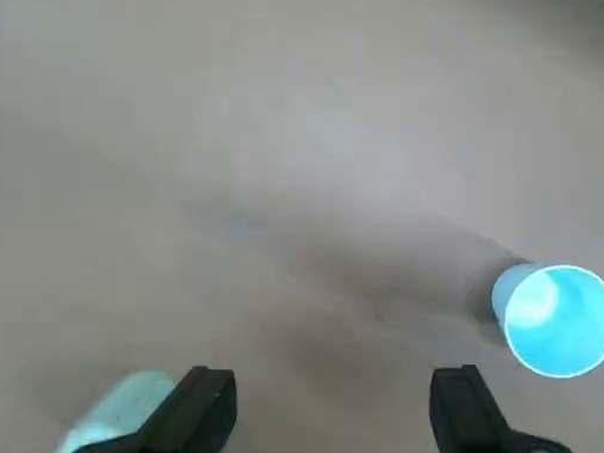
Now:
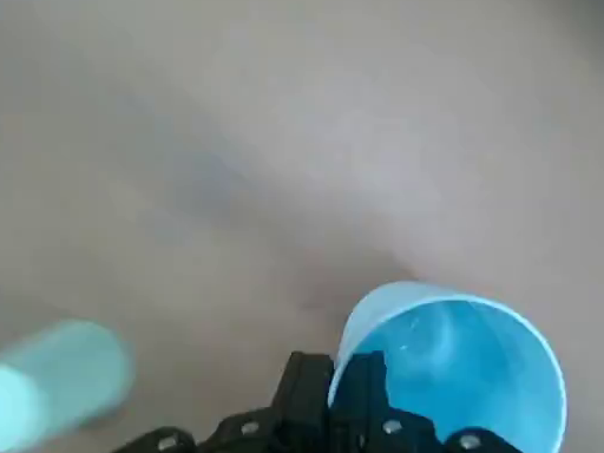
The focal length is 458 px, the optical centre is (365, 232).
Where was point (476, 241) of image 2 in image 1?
[476, 224]
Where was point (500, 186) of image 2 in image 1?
[487, 172]
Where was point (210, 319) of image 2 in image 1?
[258, 344]
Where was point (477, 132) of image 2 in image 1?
[457, 129]
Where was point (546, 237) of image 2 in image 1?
[537, 208]
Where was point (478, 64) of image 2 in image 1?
[445, 68]
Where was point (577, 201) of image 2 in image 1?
[557, 170]
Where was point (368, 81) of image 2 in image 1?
[351, 105]
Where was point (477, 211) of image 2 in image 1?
[472, 198]
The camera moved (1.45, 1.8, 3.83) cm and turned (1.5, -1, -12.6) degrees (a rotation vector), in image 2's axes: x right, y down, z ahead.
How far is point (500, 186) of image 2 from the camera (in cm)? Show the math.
Match in image 1: (487, 172)
Lens distortion: small
With the camera's turn undone = (487, 172) rotated by (-1.5, 1, 12.6) degrees = (504, 213)
Shift in y = 213 - 186 = 27 px
Pixels from centre = 213 - 232 = -19 px
Depth = (focal length * move down - pixels from centre * move ahead) / shift = (458 * 1.8 - (-19) * 3.83) / 27 = (824.4 - (-72.77)) / 27 = 897.17 / 27 = 33.2 cm
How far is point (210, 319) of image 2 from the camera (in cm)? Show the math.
Match in image 1: (258, 344)
Lens distortion: small
With the camera's turn undone = (258, 344) rotated by (-1.5, 1, 12.6) degrees = (243, 331)
Shift in x = 243 - 210 = 33 px
Pixels from centre = 243 - 365 = -122 px
Depth = (focal length * move right - pixels from centre * move ahead) / shift = (458 * 1.45 - (-122) * 3.83) / 33 = (664.1 - (-467.26)) / 33 = 1131.36 / 33 = 34.3 cm
